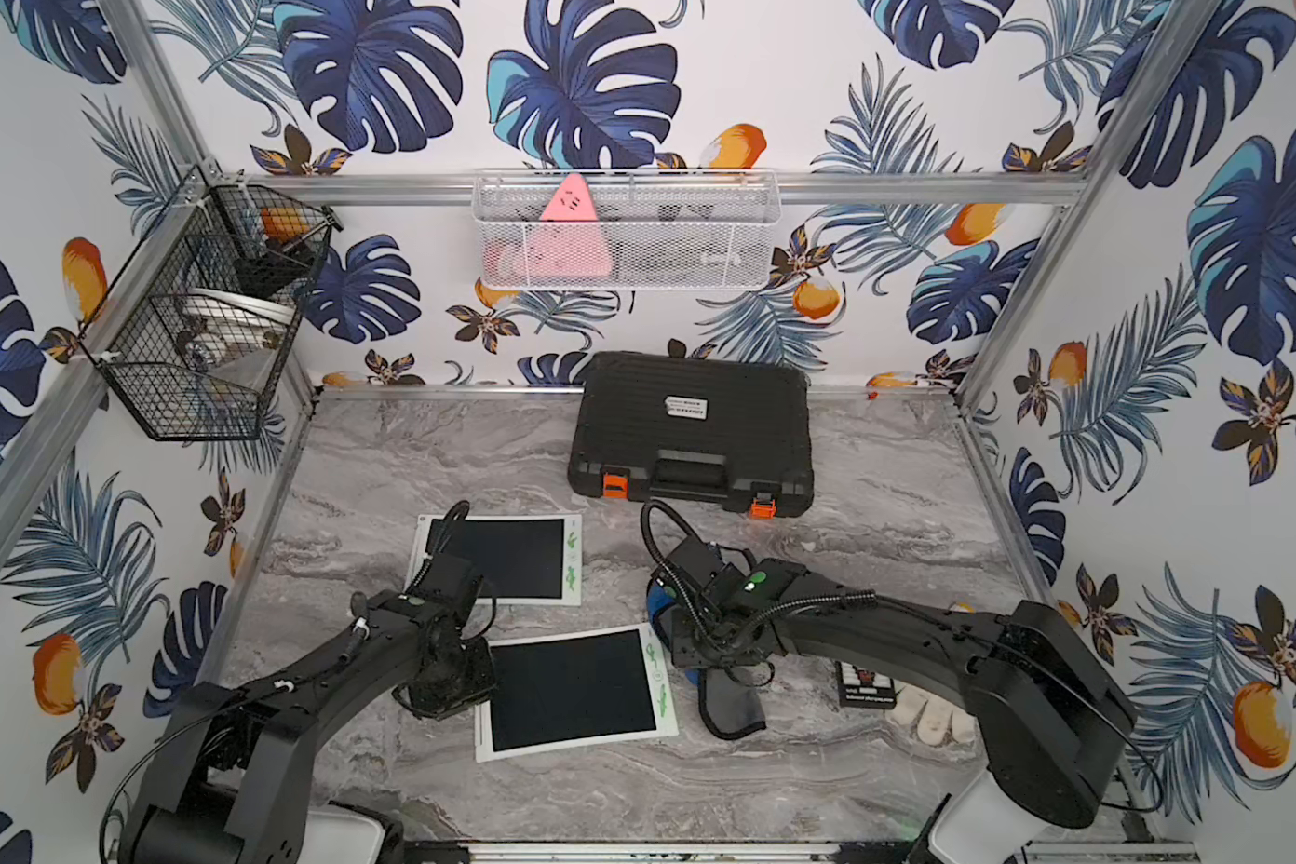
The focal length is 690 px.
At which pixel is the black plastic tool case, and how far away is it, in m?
(671, 427), 1.109 m
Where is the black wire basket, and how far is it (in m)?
(198, 338), 0.849 m
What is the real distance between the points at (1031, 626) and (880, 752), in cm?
44.7
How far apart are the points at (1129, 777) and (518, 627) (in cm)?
81.0
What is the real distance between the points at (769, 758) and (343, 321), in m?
0.939
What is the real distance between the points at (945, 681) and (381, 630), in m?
0.453
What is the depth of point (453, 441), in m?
1.173
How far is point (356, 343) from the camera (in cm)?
121.6
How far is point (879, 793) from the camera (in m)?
0.826
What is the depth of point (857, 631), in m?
0.554
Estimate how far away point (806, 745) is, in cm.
86.4
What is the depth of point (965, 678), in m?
0.480
